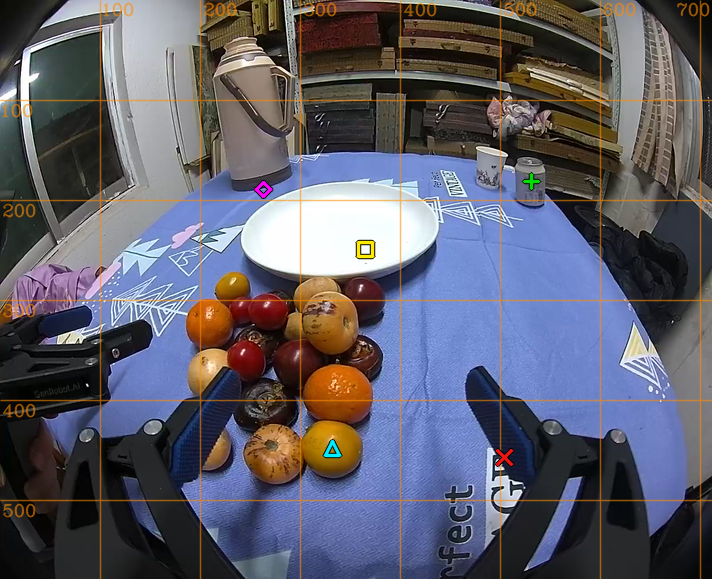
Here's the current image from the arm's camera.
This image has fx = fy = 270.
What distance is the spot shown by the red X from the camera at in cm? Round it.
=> I'd say 7 cm.
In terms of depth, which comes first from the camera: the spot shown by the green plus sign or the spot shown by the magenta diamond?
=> The spot shown by the green plus sign is the nearer one.
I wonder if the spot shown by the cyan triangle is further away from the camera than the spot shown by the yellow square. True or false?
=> false
